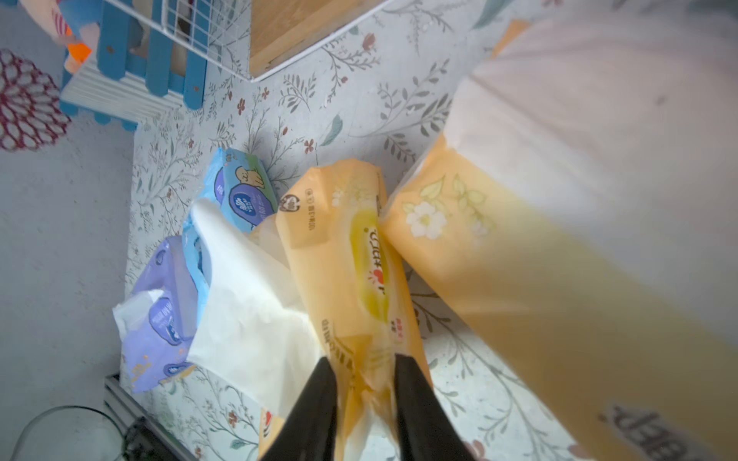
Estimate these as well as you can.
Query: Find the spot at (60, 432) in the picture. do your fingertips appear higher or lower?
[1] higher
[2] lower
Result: [1]
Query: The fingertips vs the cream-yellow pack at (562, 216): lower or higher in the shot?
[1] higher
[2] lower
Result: [2]
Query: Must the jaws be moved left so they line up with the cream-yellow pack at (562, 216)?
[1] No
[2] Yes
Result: [1]
